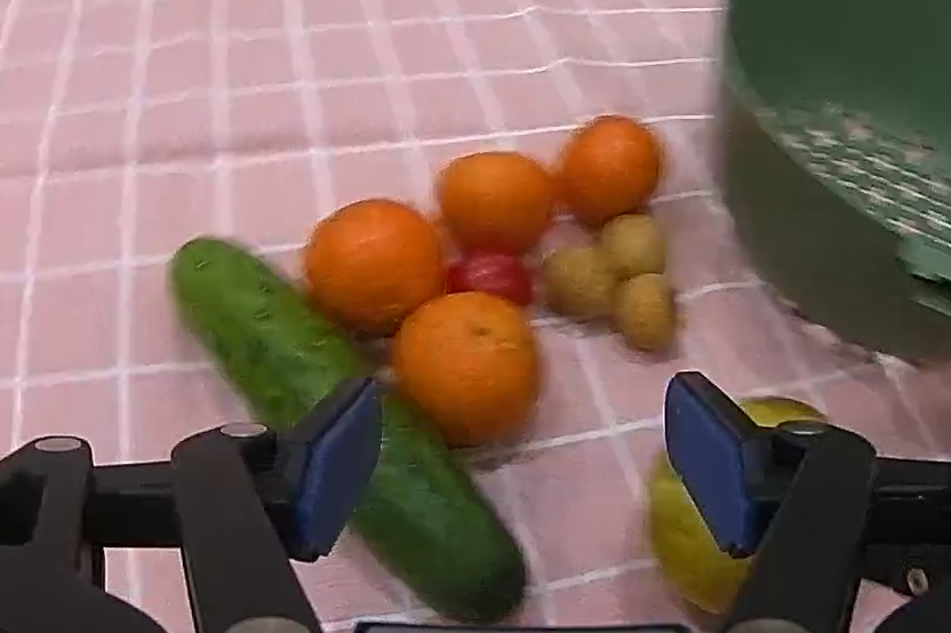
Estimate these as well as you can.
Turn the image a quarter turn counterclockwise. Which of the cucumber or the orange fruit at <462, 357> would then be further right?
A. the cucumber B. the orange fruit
A
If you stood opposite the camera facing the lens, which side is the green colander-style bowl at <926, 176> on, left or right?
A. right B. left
B
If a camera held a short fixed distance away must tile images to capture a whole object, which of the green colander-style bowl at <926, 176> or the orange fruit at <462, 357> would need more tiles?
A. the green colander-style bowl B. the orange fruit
A
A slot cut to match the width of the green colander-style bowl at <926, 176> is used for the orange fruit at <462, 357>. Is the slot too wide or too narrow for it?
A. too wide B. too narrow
A
